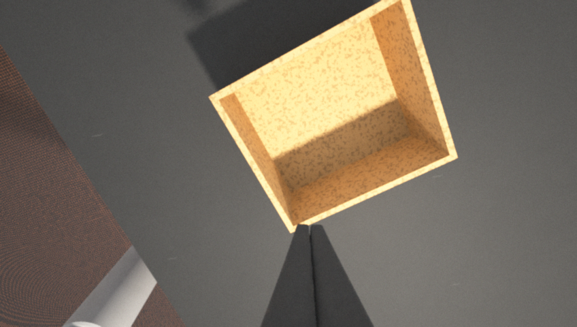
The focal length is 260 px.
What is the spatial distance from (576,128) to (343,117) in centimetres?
29.7

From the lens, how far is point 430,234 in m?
0.377

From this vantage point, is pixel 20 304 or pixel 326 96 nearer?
pixel 326 96

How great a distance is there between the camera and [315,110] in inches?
12.22

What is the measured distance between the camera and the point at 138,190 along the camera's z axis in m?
0.344

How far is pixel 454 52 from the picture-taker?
295 mm

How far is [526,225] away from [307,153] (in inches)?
13.29

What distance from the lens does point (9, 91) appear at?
1053 millimetres

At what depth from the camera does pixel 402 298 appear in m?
0.416

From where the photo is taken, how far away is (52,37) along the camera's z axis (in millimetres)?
281

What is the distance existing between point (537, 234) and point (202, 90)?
506 mm

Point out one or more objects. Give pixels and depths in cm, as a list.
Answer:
- bin (341, 115): 31.3 cm

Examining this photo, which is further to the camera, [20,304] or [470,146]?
[20,304]

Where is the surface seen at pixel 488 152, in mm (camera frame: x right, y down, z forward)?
(257, -14, 337)

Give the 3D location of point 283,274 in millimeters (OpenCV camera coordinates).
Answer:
(-2, 43, 100)

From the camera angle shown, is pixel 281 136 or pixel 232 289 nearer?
pixel 281 136

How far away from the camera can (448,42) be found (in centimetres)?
29.2

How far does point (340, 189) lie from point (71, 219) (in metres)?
1.481
